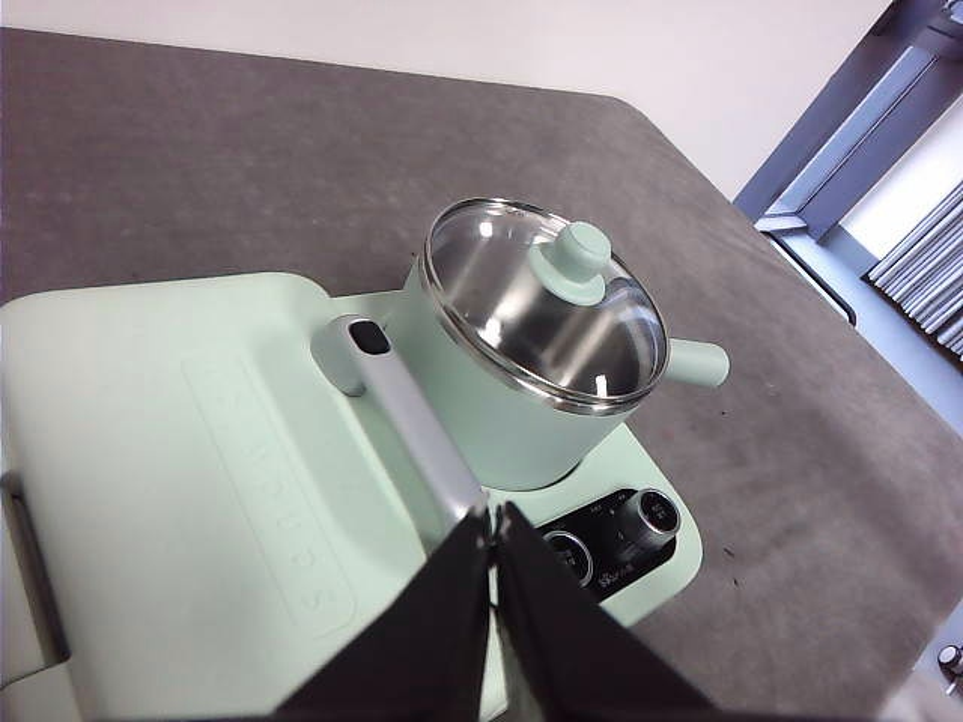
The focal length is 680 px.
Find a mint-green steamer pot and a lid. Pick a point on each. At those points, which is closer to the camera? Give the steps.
Mint-green steamer pot: at (503, 361), depth ≈ 33.5 cm
Lid: at (530, 289), depth ≈ 37.5 cm
Depths: 33.5 < 37.5
Answer: mint-green steamer pot
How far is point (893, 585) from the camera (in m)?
0.59
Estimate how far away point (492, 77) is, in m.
0.91
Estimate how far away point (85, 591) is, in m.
0.25
